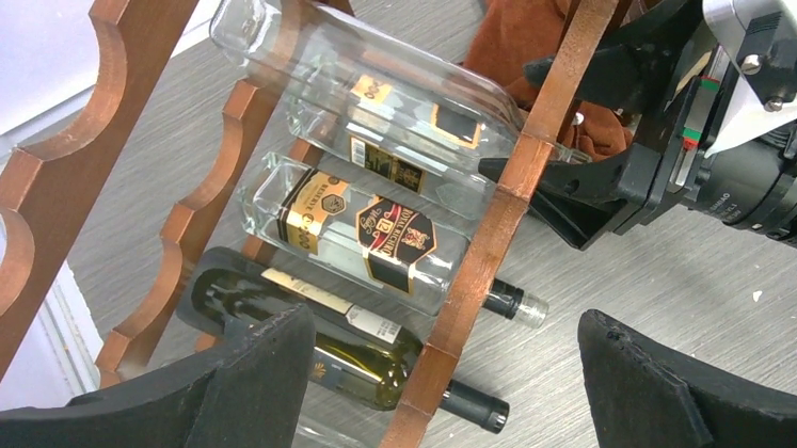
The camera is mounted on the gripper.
Query: I need the wine bottle @ (397, 96) at the wine rack @ (64, 164). Do I move it left or right in the picture?
Result: Left
Query: In this view, are the fingertips located to the left of the brown cloth @ (520, 31)? Return a boolean.
Result: True
Query: With the camera as the reference point, is the brown cloth @ (520, 31) closer or farther than the wine rack @ (64, 164)?
Result: Farther
Query: Will the fingertips go beyond the wine bottle @ (397, 96) if the gripper is pushed forward 14 inches? Return a boolean.
Result: True
